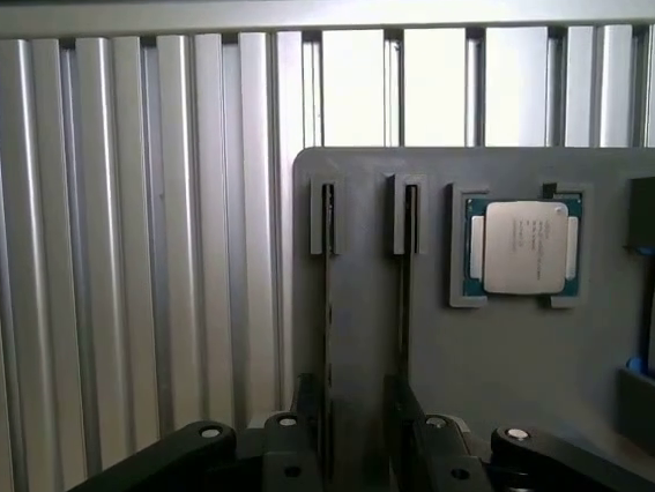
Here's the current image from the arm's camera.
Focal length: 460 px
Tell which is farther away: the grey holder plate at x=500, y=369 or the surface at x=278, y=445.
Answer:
the grey holder plate at x=500, y=369
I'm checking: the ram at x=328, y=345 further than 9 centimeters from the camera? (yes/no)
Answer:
yes
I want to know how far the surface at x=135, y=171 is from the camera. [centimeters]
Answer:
about 22.7 centimeters
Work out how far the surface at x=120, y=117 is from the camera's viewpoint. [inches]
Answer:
about 8.9 inches
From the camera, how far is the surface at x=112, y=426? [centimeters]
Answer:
about 23.1 centimeters
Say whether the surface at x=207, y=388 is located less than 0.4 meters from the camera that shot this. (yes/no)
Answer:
yes
